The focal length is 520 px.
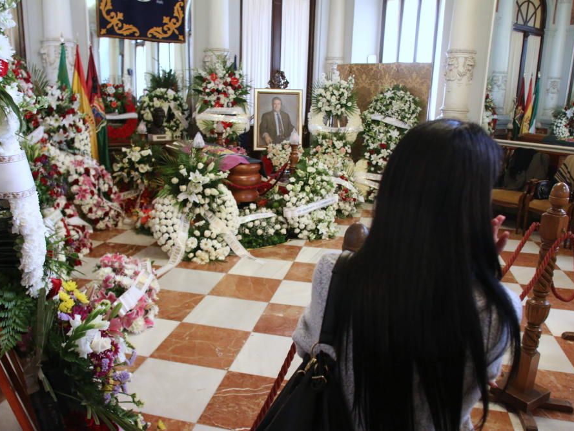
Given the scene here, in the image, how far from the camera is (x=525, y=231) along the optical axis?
6.57 metres

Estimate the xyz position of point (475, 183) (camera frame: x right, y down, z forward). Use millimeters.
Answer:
(391, -67, 1089)

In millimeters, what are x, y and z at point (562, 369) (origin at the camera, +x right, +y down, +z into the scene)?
(1776, 993, 3404)

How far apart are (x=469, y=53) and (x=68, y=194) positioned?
5657 millimetres

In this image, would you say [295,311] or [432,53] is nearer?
[295,311]

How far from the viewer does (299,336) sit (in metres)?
1.38

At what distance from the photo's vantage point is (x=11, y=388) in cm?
193

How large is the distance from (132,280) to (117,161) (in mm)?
3994

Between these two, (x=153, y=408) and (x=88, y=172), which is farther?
(x=88, y=172)

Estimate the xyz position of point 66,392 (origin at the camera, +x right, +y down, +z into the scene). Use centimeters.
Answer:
(-93, 75, 217)

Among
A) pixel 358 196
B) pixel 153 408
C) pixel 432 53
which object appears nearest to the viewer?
pixel 153 408

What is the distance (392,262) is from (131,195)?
6029 mm

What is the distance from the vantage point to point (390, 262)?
1.12 metres

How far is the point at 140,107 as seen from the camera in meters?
8.08

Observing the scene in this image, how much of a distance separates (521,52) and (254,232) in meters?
5.54

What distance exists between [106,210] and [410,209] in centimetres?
535

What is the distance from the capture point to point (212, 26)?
8330 mm

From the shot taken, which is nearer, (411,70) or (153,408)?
(153,408)

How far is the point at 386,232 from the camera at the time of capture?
1122 millimetres

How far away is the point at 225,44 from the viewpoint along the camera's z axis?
8.41 metres

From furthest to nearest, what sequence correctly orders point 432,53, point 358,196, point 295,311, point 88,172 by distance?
point 432,53
point 358,196
point 88,172
point 295,311

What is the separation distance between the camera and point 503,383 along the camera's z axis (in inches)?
121

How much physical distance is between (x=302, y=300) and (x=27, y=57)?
5568mm
